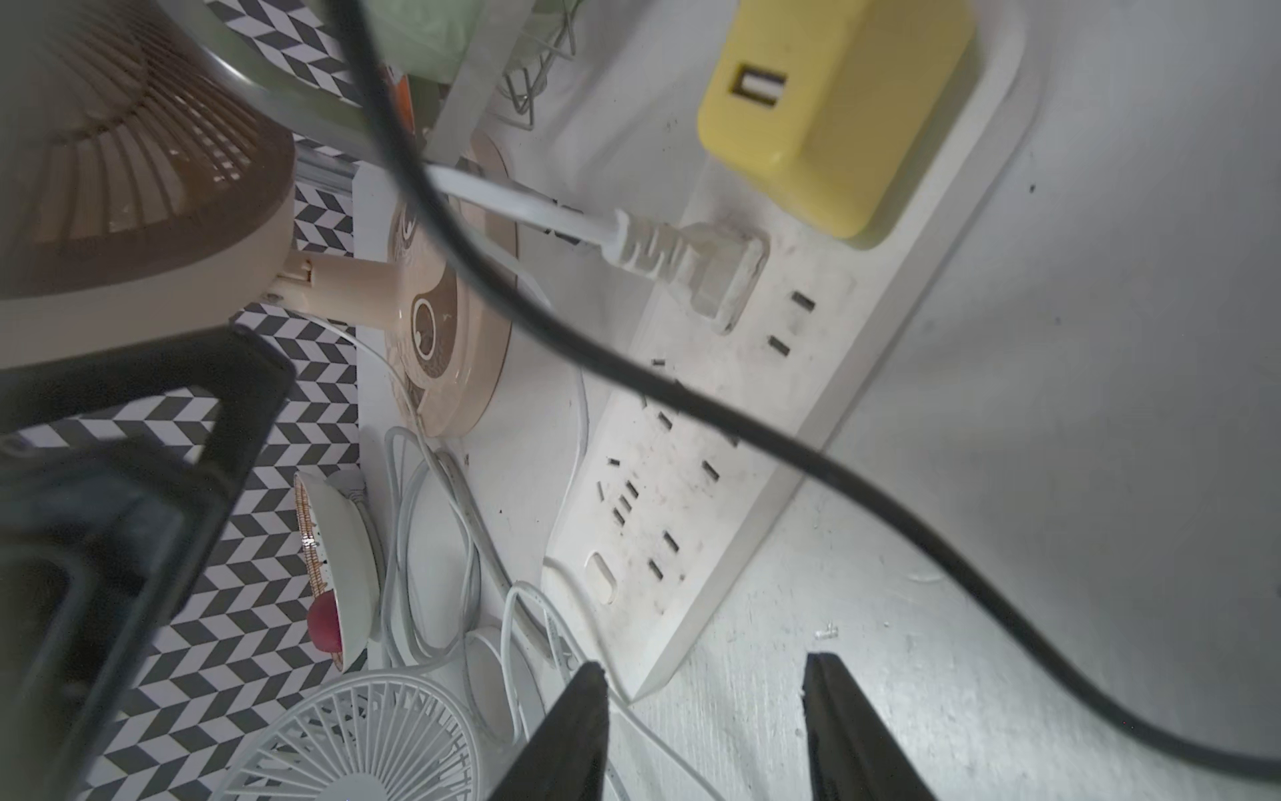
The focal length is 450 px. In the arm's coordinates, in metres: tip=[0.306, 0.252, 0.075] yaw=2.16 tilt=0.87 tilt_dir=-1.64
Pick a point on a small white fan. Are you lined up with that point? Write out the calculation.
Small white fan: pixel (380, 738)
Where the gripper would land if lowered straight down: (805, 590)
Gap right in the picture: about -0.222 m
Gap up in the picture: about -0.118 m
Picture right, in the arm's axes = (cos(yaw), sin(yaw)) = (cos(2.16), sin(2.16)) = (-0.556, 0.831)
Picture up, in the arm's axes = (-sin(yaw), cos(yaw)) = (-0.831, -0.556)
Move = gap right * picture right + gap up * picture up = -0.222 * (-0.556, 0.831) + (-0.118) * (-0.831, -0.556) = (0.221, -0.119) m
Target = tip + move = (0.306, 0.252) + (0.221, -0.119) = (0.527, 0.133) m
Length of the move = sqrt(0.221^2 + (-0.119)^2) = 0.251 m
Lined up (within 0.02 m)? 0.251 >= 0.02, so no
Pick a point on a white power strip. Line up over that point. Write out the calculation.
White power strip: pixel (678, 498)
Where the gripper would land if lowered straight down: (805, 590)
Gap right in the picture: about -0.032 m
Gap up in the picture: about 0.025 m
Picture right, in the arm's axes = (cos(yaw), sin(yaw)) = (cos(2.16), sin(2.16)) = (-0.556, 0.831)
Picture up, in the arm's axes = (-sin(yaw), cos(yaw)) = (-0.831, -0.556)
Move = gap right * picture right + gap up * picture up = -0.032 * (-0.556, 0.831) + 0.025 * (-0.831, -0.556) = (-0.003, -0.040) m
Target = tip + move = (0.306, 0.252) + (-0.003, -0.040) = (0.303, 0.212) m
Length of the move = sqrt((-0.003)^2 + (-0.040)^2) = 0.040 m
Already lined up (within 0.02 m)? 0.040 >= 0.02, so no
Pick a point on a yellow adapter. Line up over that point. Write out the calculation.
Yellow adapter: pixel (829, 79)
Where the gripper would land if lowered straight down: (805, 590)
Gap right in the picture: about 0.034 m
Gap up in the picture: about 0.100 m
Picture right, in the arm's axes = (cos(yaw), sin(yaw)) = (cos(2.16), sin(2.16)) = (-0.556, 0.831)
Picture up, in the arm's axes = (-sin(yaw), cos(yaw)) = (-0.831, -0.556)
Move = gap right * picture right + gap up * picture up = 0.034 * (-0.556, 0.831) + 0.100 * (-0.831, -0.556) = (-0.102, -0.027) m
Target = tip + move = (0.306, 0.252) + (-0.102, -0.027) = (0.204, 0.225) m
Length of the move = sqrt((-0.102)^2 + (-0.027)^2) = 0.106 m
Already lined up (within 0.02 m)? 0.106 >= 0.02, so no
